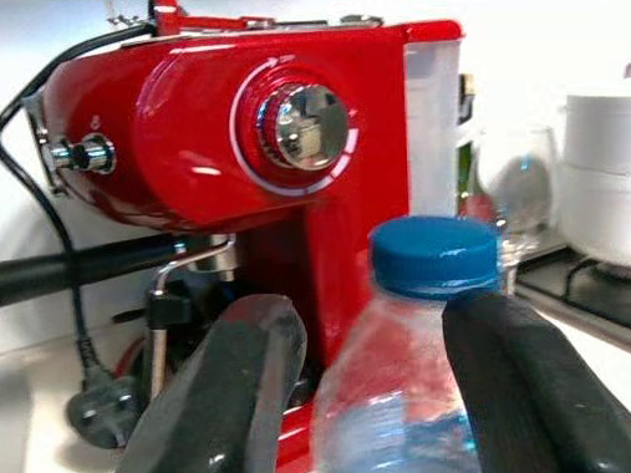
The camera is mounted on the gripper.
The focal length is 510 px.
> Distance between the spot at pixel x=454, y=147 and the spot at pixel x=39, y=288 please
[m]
0.287
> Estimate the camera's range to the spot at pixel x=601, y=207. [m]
0.487
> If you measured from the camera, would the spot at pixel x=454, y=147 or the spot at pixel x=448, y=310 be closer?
spot at pixel x=448, y=310
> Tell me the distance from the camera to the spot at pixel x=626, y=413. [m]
0.060
